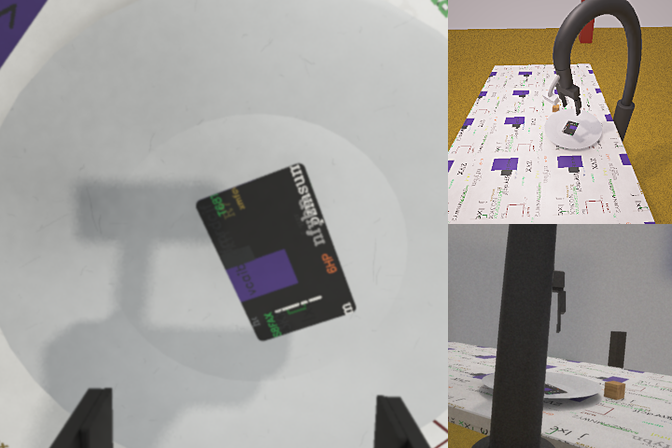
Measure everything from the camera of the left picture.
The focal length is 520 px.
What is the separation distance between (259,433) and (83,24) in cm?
22.6

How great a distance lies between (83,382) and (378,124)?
0.643ft

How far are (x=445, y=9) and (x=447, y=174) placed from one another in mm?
68

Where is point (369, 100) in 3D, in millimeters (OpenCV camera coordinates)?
(61, -52, 213)

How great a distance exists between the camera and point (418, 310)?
0.26 m

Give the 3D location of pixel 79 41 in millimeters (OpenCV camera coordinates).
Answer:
(-55, -70, 199)

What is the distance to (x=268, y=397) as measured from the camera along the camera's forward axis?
0.29 metres

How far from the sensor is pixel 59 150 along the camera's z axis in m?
0.22

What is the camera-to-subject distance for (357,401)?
27.9 cm

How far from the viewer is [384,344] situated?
26.9 centimetres

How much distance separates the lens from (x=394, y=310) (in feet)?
0.86

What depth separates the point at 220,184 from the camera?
0.24 meters

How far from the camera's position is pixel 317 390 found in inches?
11.10

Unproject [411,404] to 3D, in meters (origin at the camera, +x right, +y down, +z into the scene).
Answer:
(0.099, 0.096, 0.273)

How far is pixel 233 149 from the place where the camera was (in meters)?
0.23

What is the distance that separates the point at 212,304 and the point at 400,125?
0.13 meters
